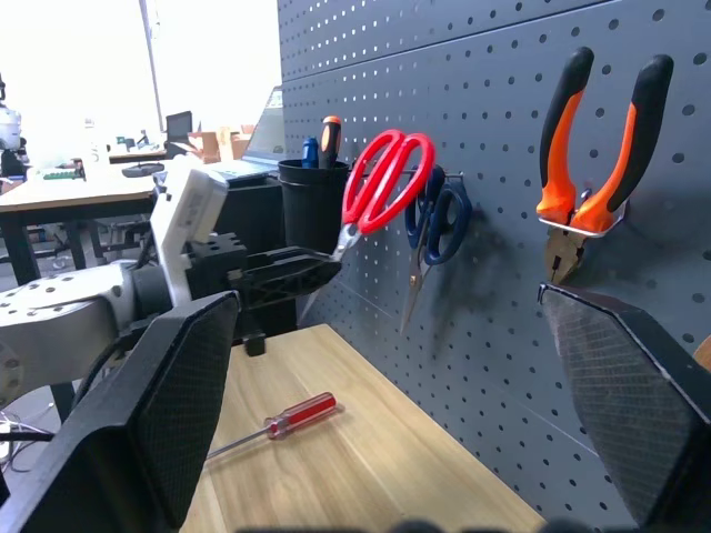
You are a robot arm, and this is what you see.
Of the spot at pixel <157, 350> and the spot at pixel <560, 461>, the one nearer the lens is the spot at pixel <157, 350>.
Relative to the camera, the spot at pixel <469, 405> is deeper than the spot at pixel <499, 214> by 0.086 meters.
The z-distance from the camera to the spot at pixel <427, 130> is 0.408 meters.
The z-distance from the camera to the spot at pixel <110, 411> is 0.062 meters.
